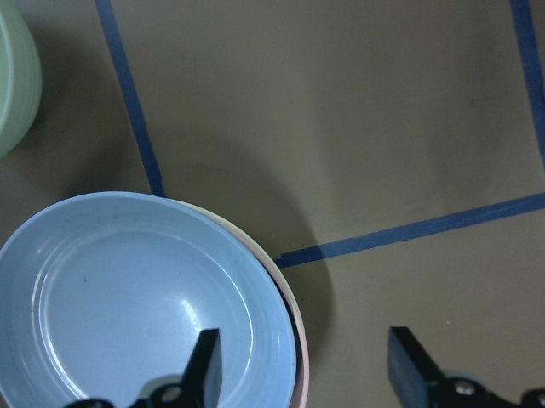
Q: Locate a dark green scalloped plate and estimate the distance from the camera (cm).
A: I can't see the dark green scalloped plate here.
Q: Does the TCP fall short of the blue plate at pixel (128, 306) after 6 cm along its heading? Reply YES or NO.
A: YES
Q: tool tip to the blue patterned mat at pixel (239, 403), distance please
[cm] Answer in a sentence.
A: I don't see a blue patterned mat.
